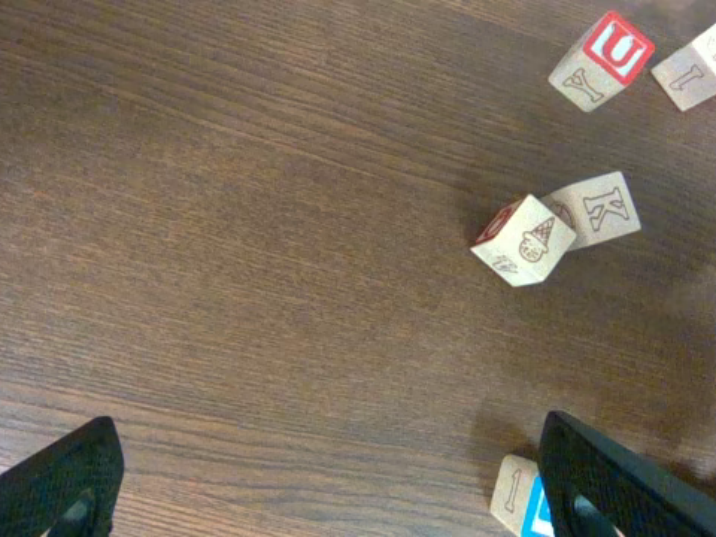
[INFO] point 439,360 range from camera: 24 cm
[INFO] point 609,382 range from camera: 26 cm
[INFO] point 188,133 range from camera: 24 cm
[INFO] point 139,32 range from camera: 24 cm
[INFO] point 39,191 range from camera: 22 cm
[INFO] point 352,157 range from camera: 25 cm
